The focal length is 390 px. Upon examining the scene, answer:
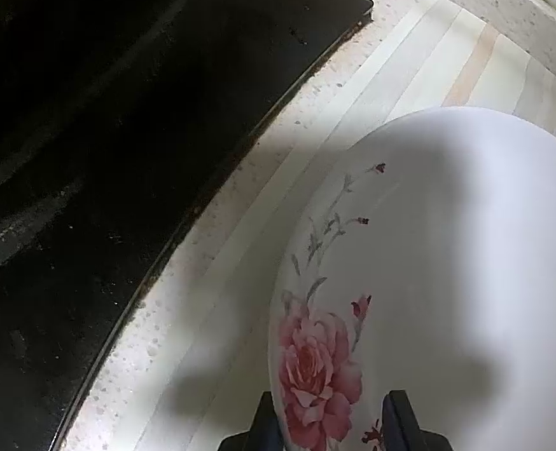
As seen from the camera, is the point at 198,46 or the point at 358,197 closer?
the point at 358,197

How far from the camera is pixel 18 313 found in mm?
135

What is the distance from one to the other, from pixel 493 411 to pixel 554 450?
0.043 m

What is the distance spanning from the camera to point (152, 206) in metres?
0.162

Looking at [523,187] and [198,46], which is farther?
[198,46]

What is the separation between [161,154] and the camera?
171 millimetres

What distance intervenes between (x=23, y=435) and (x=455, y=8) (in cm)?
38.3

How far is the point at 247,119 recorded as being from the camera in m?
0.185

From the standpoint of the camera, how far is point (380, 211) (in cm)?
13.7

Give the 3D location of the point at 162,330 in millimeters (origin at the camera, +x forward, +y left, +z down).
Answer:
(146, 47, 40)

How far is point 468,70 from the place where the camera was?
0.226 m

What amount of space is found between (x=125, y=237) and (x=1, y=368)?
8.1 cm

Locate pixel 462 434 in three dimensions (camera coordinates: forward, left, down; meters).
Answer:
(0.126, -0.074, 0.083)

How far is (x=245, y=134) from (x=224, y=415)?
0.125 m

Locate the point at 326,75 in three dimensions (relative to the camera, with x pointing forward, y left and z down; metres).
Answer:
(0.205, -0.025, -0.085)

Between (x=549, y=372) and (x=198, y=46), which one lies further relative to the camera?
(x=198, y=46)

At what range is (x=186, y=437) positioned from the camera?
0.432ft

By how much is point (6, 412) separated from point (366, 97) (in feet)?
0.771

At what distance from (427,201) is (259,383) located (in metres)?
0.098

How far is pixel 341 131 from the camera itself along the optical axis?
7.57 inches

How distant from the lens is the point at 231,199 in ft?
0.559
